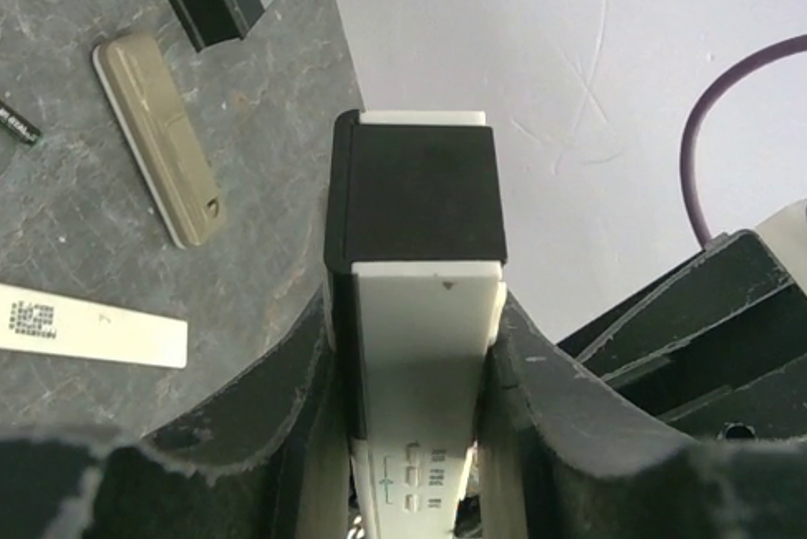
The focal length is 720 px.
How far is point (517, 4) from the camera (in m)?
0.766
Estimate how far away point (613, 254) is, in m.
0.816
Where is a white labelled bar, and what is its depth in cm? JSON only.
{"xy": [70, 324], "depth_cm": 35.5}
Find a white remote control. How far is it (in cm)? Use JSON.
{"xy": [426, 440], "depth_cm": 12.3}
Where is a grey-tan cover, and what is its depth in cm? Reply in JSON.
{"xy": [154, 136], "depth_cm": 42.0}
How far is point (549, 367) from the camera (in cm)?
9.5
